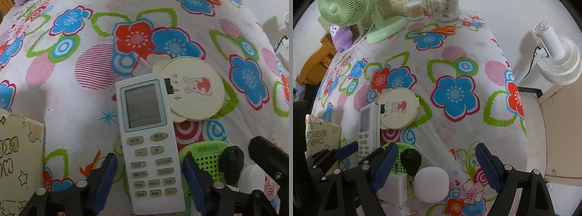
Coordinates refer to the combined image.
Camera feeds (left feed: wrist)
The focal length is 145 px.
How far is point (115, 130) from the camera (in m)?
0.13
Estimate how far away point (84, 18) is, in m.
0.17
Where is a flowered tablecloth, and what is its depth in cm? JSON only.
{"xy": [99, 72], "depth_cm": 14.5}
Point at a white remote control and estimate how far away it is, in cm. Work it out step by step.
Pixel: (147, 142)
Endpoints: (122, 147), (176, 141)
Span in pixels = √((176 − 122)² + (147 − 141)²) = 54 px
Actual span ≈ 4.3 cm
Distance from the camera = focal length × actual span ÷ span in pixels = 145 × 4.3 ÷ 54 = 11.5 cm
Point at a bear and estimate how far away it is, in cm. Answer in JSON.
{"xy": [194, 89], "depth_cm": 13.9}
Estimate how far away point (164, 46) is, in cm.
15.8
